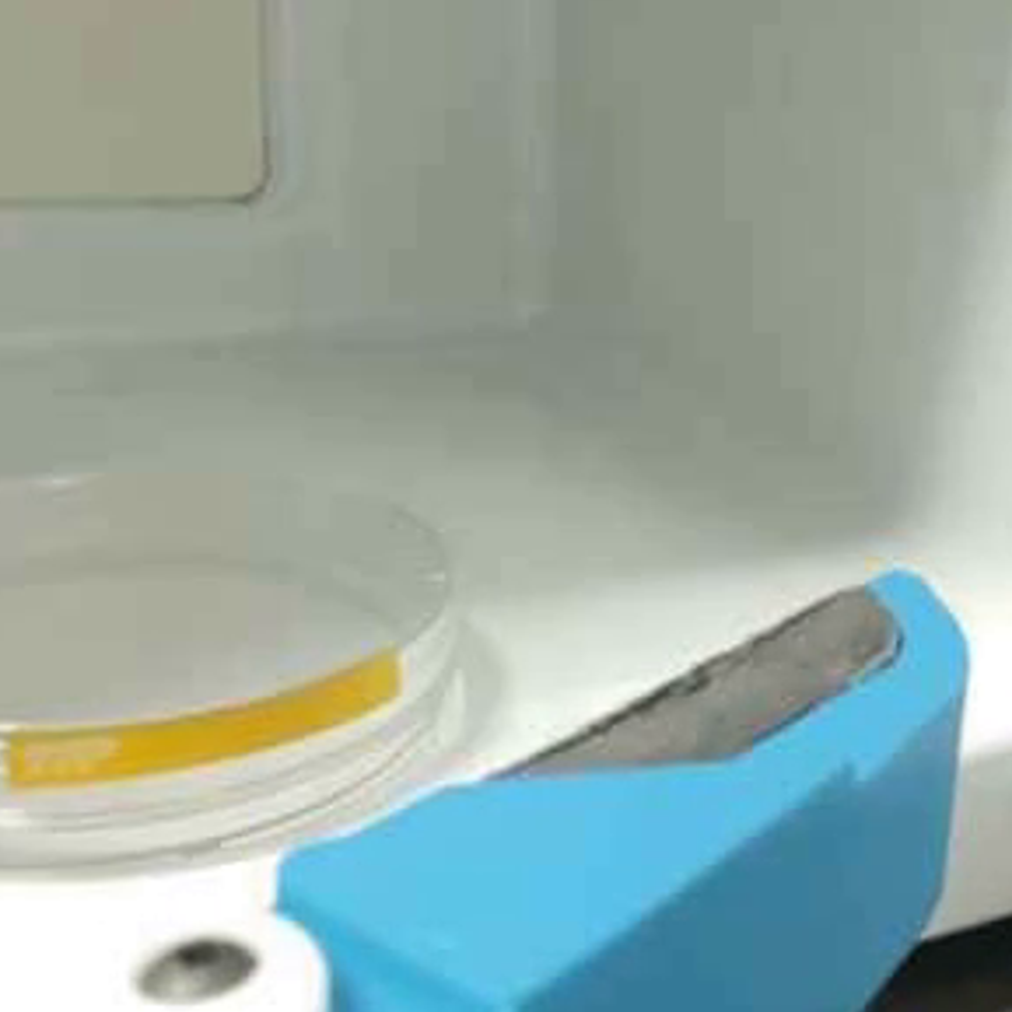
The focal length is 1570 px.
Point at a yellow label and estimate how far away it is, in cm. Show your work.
Position in the image: (47, 758)
Opposite edges: (9, 769), (396, 687)
Apparent size = √((396 - 9)² + (769 - 687)²) = 396 px
True size ≈ 4.7 cm
Distance from the camera = focal length · true size / apparent size = 1570 · 4.7 / 396 = 18.6 cm
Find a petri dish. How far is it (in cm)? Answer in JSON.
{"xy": [117, 663], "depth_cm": 23.7}
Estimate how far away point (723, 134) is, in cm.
36.6
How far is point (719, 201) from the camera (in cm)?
37.1
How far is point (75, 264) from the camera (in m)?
0.41
